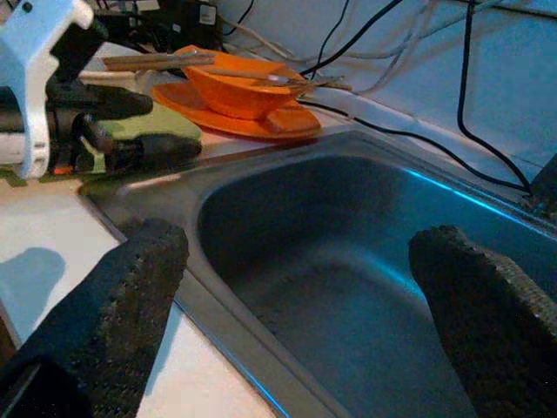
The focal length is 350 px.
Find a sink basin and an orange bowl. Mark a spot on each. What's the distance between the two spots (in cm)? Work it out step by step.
Sink basin: at (298, 285), depth ≈ 45.6 cm
Orange bowl: at (237, 97), depth ≈ 41.1 cm
Difference across the image ≈ 24.3 cm
Depth difference = 45.6 − 41.1 = 4.5 cm
Straight-line distance = √(difference across the image² + depth difference²) = √(24.3² + 4.5²) = 24.7 cm
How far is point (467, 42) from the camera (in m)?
0.39
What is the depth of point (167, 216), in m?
0.25
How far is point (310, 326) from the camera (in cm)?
40.7
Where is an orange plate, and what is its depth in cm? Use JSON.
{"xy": [289, 122], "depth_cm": 46.7}
